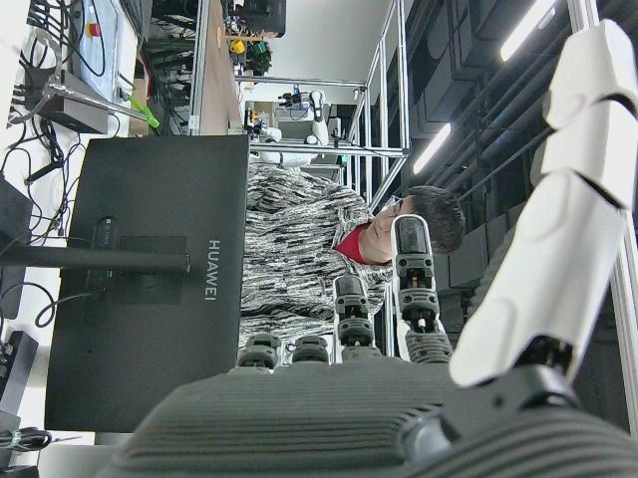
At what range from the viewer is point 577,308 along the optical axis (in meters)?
0.108

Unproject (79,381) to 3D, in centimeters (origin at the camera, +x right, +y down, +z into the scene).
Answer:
(-39.7, 23.0, 75.9)

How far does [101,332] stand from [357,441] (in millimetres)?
783

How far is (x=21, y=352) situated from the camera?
833mm

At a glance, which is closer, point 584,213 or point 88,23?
point 584,213

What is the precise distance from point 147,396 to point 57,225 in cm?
47.1

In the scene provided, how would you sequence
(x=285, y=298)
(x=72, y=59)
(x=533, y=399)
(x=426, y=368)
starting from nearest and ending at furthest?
1. (x=533, y=399)
2. (x=426, y=368)
3. (x=72, y=59)
4. (x=285, y=298)

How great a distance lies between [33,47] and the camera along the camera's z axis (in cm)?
87.3

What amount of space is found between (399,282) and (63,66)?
98.2cm

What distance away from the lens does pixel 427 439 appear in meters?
0.101

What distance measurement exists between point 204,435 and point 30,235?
2.992 ft

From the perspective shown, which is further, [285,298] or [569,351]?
[285,298]

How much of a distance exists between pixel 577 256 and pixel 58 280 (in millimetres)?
1050

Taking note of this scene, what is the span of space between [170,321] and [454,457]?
0.746 metres

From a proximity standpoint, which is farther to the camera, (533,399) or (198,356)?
(198,356)

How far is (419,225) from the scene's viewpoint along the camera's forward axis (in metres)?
0.276

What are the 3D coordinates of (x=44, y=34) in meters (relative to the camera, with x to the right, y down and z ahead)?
(-0.478, -0.361, 0.796)

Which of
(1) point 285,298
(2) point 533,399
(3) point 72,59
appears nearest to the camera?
(2) point 533,399

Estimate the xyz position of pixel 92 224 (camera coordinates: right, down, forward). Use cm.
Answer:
(-41.4, -3.2, 83.8)

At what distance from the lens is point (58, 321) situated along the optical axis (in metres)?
0.786

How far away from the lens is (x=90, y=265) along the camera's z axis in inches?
28.19

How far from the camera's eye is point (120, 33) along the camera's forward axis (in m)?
1.278

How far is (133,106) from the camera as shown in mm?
1490
